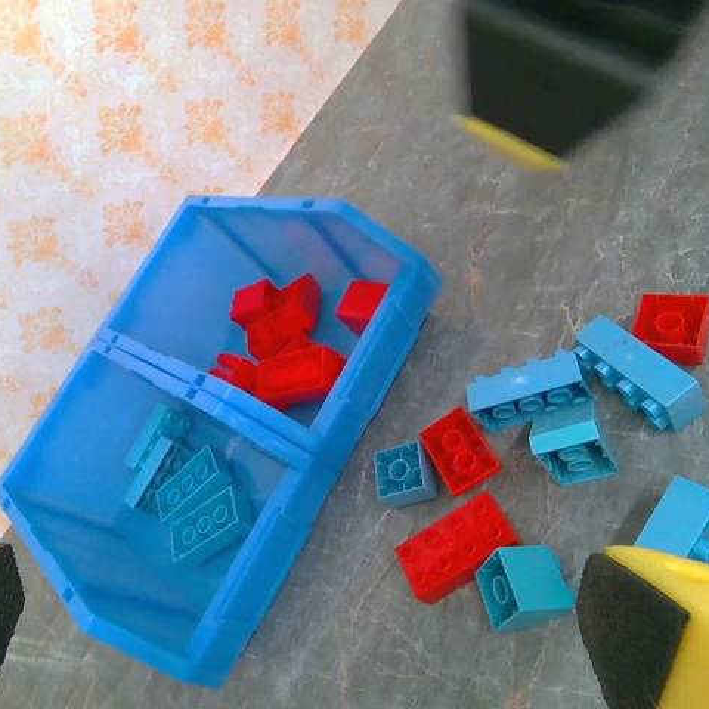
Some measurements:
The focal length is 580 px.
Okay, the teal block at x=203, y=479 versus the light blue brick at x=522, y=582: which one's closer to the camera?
Going with the light blue brick.
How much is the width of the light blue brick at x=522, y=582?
It measures about 4.1 cm.
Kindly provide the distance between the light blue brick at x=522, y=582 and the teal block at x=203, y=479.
Around 25.4 cm.
